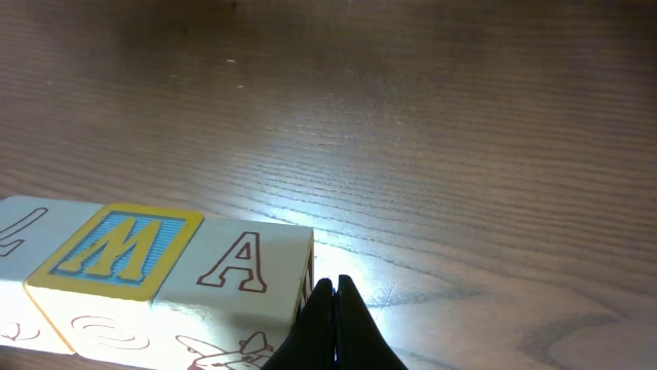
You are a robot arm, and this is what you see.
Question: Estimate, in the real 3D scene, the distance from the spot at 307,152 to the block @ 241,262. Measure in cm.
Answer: 14 cm.

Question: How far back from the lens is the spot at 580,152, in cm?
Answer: 20 cm.

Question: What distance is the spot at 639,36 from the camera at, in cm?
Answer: 18 cm.

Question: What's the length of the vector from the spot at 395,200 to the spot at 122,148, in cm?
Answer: 20 cm.

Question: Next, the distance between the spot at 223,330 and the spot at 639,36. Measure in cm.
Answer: 25 cm.

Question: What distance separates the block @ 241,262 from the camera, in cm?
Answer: 9 cm.

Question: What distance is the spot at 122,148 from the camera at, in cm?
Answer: 25 cm.

